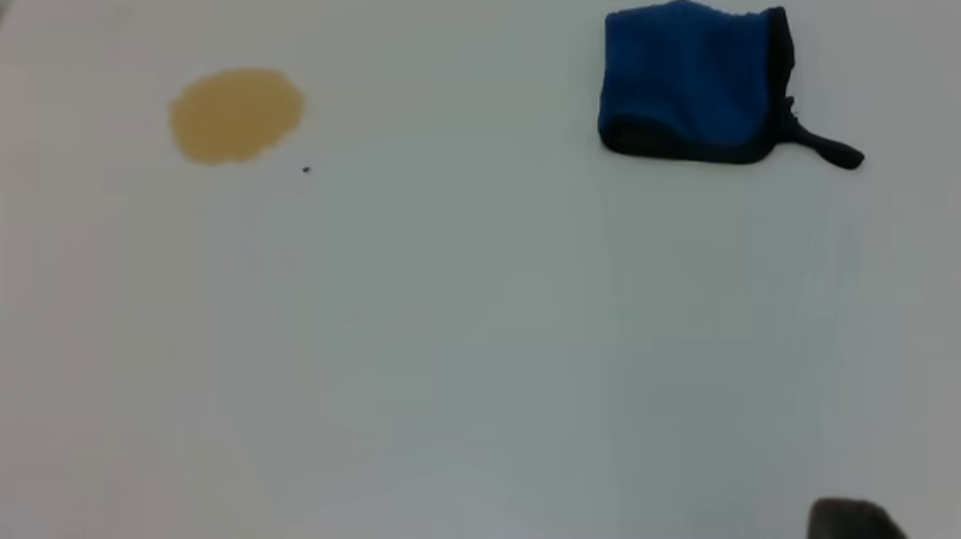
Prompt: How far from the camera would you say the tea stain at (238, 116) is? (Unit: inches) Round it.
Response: Approx. 24 in.

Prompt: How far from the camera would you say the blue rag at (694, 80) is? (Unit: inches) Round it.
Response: Approx. 24 in.

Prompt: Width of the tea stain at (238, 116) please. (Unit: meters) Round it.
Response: Approx. 0.08 m.

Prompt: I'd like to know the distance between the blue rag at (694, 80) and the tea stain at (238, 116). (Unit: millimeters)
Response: Approx. 269 mm.

